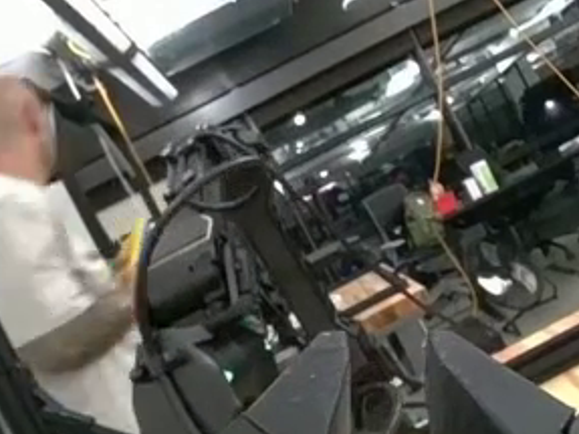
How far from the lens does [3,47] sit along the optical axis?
11.210 feet

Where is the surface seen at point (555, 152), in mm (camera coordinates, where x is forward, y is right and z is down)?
(4446, 1845, -447)

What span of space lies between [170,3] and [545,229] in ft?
9.38

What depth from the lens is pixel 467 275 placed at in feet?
13.69

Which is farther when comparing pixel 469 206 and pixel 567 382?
pixel 469 206

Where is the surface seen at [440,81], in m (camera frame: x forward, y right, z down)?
(4.492, 1.043, -0.922)

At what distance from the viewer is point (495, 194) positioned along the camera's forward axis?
4418mm

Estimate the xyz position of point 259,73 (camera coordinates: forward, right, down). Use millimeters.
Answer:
(4501, -191, -955)

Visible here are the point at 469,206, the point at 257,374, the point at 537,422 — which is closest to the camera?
the point at 537,422

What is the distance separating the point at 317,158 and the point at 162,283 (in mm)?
4121

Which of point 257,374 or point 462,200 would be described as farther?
point 462,200

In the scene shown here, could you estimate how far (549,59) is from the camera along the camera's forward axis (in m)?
4.46

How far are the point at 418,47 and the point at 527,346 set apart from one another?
153.84 inches

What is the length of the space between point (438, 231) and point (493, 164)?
0.60 meters

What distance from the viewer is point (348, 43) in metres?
4.47

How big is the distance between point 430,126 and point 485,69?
533 mm

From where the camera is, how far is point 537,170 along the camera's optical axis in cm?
443.9

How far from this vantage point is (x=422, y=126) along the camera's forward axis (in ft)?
14.81

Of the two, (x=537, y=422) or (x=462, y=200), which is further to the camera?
(x=462, y=200)

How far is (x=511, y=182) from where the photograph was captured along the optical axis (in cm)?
444.0

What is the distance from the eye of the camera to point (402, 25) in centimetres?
444.8

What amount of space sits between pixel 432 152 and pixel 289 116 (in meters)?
1.01

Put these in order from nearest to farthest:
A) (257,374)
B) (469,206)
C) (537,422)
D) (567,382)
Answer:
(537,422)
(257,374)
(567,382)
(469,206)
